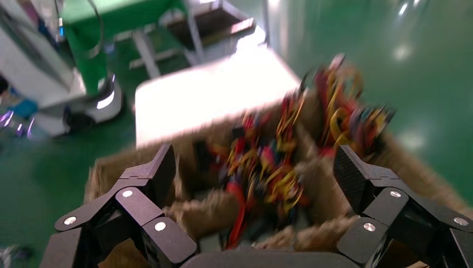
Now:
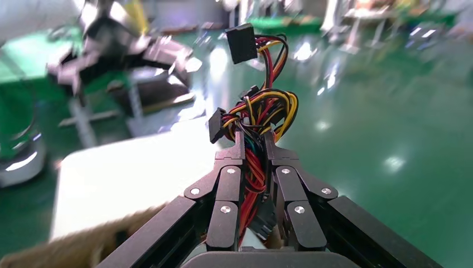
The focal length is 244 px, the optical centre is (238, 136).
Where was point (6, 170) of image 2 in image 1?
[97, 107]
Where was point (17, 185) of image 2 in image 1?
[106, 121]
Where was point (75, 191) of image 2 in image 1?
[151, 118]
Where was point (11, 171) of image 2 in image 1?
[100, 109]
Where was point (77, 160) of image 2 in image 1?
[149, 92]
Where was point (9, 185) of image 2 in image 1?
[101, 121]
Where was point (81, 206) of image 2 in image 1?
[158, 131]
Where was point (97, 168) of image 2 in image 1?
[167, 96]
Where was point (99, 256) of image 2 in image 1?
[181, 165]
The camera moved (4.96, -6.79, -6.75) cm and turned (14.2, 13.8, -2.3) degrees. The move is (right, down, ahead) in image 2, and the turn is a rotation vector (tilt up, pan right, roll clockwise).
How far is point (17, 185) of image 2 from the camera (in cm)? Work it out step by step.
In image 1: (106, 121)
Lens distortion: small
With the camera's turn undone = (106, 121) rotated by (-14.2, -13.8, 2.3) degrees = (13, 177)
Disparity in y = 177 - 185 = -8 px, too small to triangulate
Depth by eye ≈ 167.5 cm
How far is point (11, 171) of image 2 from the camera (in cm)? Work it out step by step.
In image 1: (100, 109)
Lens distortion: small
With the camera's turn undone = (100, 109) rotated by (-14.2, -13.8, 2.3) degrees = (8, 163)
Disparity in y = 163 - 171 = -8 px, too small to triangulate
Depth by eye ≈ 156.9 cm
